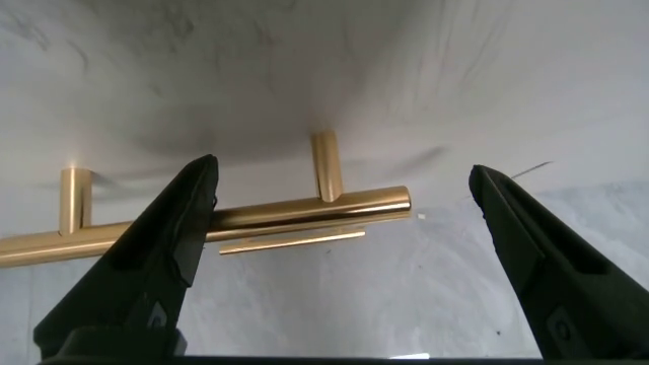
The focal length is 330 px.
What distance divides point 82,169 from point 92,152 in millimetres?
20

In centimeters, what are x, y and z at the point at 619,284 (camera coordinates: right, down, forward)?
(6.3, 2.2, 7.0)

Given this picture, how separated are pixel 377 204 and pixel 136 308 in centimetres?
8.9

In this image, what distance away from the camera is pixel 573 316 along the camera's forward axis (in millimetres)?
72

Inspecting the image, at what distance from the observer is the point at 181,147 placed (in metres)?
0.147

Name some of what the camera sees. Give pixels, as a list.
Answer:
- handle bar (203,218)

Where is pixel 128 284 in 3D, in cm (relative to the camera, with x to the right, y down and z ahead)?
(-4.1, 2.2, 7.0)

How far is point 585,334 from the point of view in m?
0.069

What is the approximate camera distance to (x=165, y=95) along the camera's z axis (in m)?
0.109

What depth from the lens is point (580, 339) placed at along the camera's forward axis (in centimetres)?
7.0

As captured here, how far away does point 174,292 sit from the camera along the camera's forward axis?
8.6 cm

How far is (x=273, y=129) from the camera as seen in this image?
0.144 meters

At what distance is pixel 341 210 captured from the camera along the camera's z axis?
13.0 centimetres
